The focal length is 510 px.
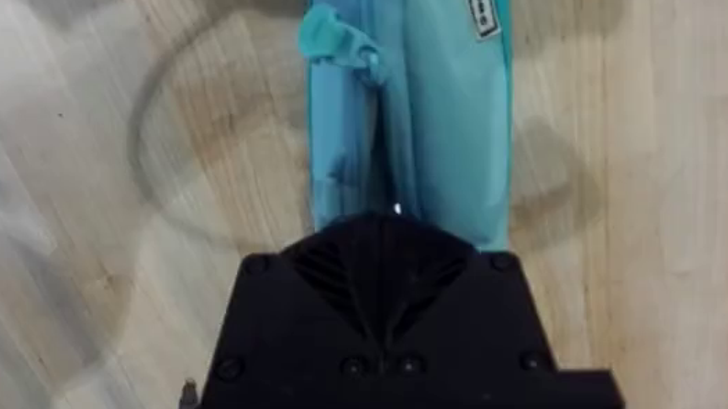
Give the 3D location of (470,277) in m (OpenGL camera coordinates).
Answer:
(0.029, -0.020, -0.140)

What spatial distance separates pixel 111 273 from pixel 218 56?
13.8 centimetres

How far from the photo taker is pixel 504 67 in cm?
20.2

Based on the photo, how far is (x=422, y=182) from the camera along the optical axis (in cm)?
19.4

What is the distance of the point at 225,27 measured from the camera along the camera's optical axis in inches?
9.15

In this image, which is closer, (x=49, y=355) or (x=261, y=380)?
(x=261, y=380)

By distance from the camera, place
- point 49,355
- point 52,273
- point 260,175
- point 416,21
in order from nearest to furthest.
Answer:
point 416,21 < point 260,175 < point 52,273 < point 49,355

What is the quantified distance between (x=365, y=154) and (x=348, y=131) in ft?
0.04

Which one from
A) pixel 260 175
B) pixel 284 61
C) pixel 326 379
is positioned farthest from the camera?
pixel 260 175

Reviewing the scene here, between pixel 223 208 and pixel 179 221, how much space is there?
0.083 ft

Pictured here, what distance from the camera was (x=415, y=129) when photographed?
19.1 centimetres

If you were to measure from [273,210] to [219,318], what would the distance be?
0.08m

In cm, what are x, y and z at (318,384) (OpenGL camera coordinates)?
(-1.0, -3.8, -10.7)

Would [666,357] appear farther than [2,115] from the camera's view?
Yes

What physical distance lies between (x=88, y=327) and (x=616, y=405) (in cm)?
29.1

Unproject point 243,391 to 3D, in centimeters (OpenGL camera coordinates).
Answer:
(-2.5, -3.9, -10.7)

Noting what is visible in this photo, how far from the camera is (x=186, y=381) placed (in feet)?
1.03

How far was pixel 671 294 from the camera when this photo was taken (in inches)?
11.47

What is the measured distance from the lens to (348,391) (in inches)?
4.12

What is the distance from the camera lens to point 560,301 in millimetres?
293

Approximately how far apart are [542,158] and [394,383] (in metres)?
0.18

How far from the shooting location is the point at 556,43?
0.772 ft

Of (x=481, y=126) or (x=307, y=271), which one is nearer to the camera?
(x=307, y=271)
